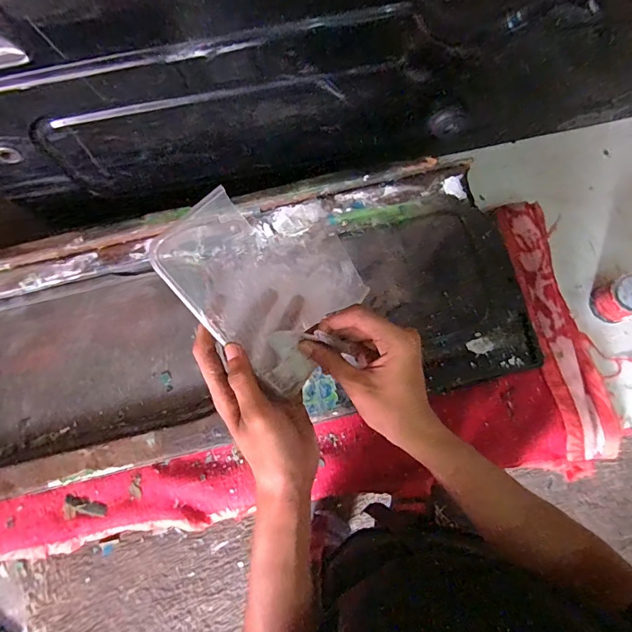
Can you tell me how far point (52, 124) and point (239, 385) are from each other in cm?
50.3

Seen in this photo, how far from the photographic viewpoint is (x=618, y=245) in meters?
0.80

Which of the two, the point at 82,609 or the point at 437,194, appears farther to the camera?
the point at 82,609

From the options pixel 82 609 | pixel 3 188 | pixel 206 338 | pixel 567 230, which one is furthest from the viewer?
pixel 82 609

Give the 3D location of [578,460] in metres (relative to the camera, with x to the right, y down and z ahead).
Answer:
(0.417, 0.231, 0.682)

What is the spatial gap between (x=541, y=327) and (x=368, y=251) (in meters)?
0.31

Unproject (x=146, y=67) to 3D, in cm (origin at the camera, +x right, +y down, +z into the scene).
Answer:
(-21.1, -30.5, 55.3)

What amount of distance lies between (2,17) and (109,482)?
0.60 m

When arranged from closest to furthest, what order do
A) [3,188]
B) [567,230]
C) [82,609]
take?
[3,188], [567,230], [82,609]

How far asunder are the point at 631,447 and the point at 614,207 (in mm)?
875

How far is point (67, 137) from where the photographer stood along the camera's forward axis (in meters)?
0.61

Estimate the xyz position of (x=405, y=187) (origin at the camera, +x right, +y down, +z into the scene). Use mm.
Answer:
(147, -212, 737)

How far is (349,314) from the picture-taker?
1.128ft

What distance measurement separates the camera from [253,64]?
58.3cm

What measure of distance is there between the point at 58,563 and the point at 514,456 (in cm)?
130.2

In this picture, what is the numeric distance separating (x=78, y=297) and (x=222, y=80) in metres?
0.40

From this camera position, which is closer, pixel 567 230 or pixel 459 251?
pixel 459 251

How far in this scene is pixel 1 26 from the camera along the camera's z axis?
0.46m

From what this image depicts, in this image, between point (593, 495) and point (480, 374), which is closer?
point (480, 374)

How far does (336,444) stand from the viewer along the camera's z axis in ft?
2.28

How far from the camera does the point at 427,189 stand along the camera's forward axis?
0.74 m

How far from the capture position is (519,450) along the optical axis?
0.71 meters

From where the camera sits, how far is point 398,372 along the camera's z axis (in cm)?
33.7
